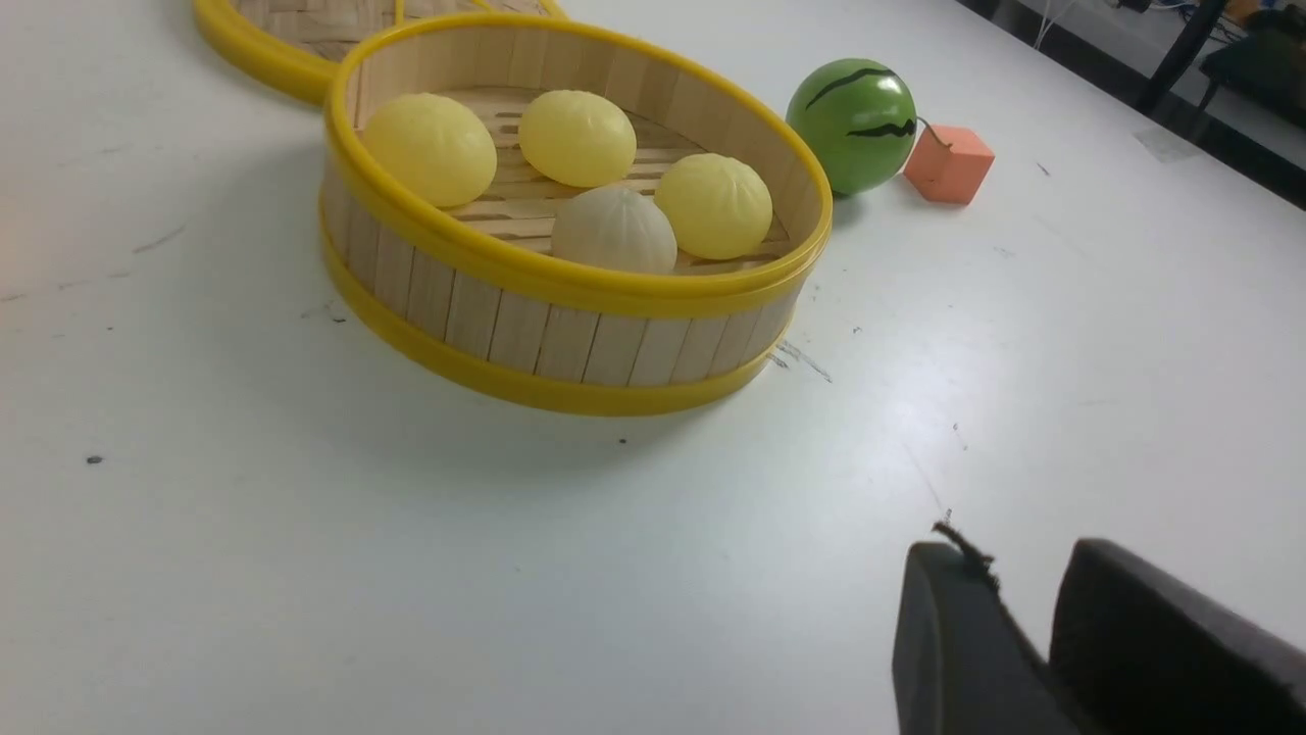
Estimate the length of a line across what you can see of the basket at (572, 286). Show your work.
True span ≈ 18.7 cm
Edges: (330, 156), (805, 280)
Span in the image = √((805 - 330)² + (280 - 156)²) = 491 px
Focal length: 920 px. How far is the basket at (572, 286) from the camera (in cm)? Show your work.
Depth = focal length × true span / span in the image = 920 × 18.7 / 491 = 35.0 cm
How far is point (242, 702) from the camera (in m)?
0.24
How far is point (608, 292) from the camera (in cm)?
32.2
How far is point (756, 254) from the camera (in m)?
0.42
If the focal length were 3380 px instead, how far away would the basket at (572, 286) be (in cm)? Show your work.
Depth = focal length × true span / span in the image = 3380 × 18.7 / 491 = 128.7 cm
